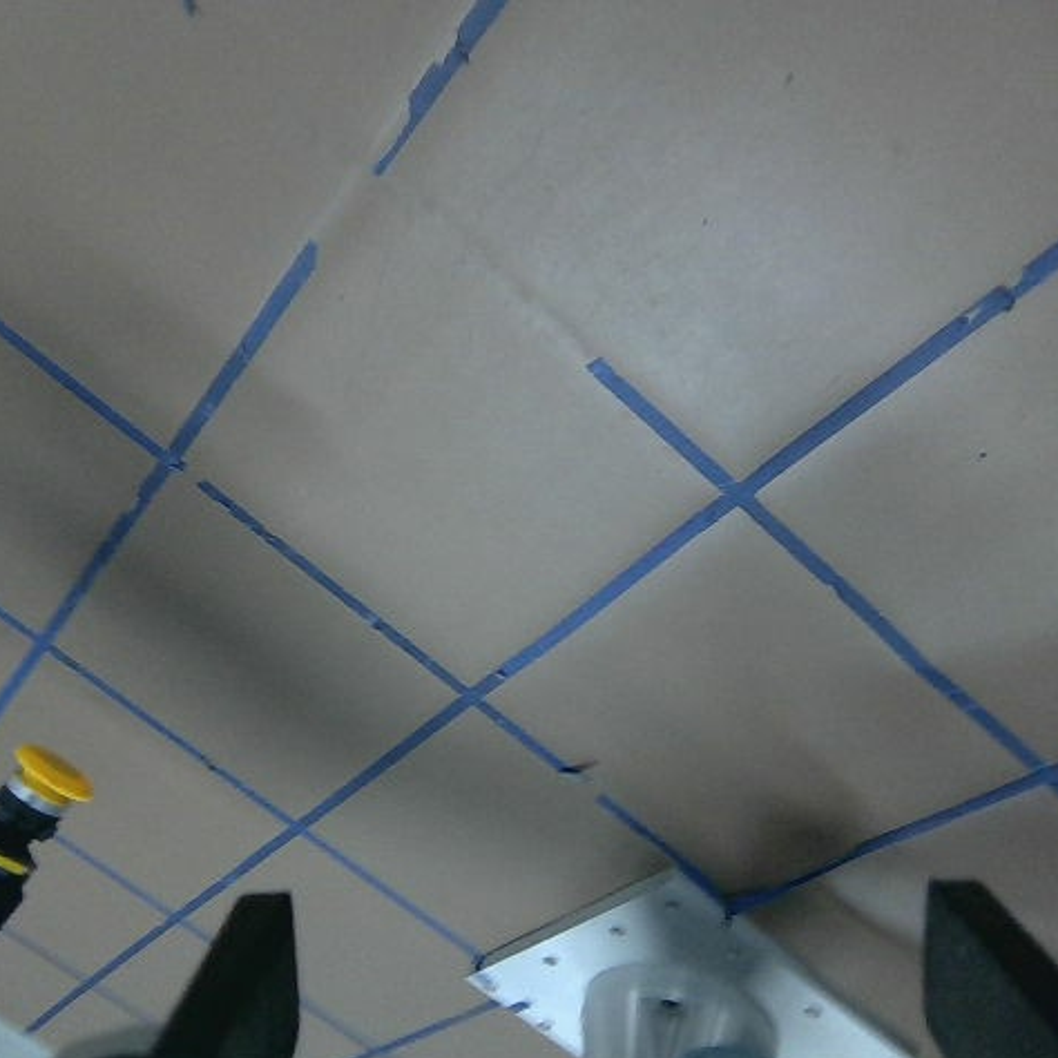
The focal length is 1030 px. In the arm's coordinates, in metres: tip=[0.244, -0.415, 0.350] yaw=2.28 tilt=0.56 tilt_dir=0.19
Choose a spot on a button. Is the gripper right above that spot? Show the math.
Button: at (50, 782)
Where the gripper would land: (797, 237)
Gap right in the image ≈ -0.315 m
Gap up in the image ≈ -0.237 m
Image right, in the arm's axes = (cos(yaw), sin(yaw)) = (cos(2.28), sin(2.28)) = (-0.651, 0.759)
Image up, in the arm's axes = (-sin(yaw), cos(yaw)) = (-0.759, -0.651)
Move = gap right * image right + gap up * image up = -0.315 * (-0.651, 0.759) + (-0.237) * (-0.759, -0.651) = (0.385, -0.085) m
Target = tip + move = (0.244, -0.415) + (0.385, -0.085) = (0.629, -0.500) m
Distance to move = sqrt(0.385^2 + (-0.085)^2) = 0.394 m
Lined up (within 0.02 m)? 0.394 >= 0.02, so no
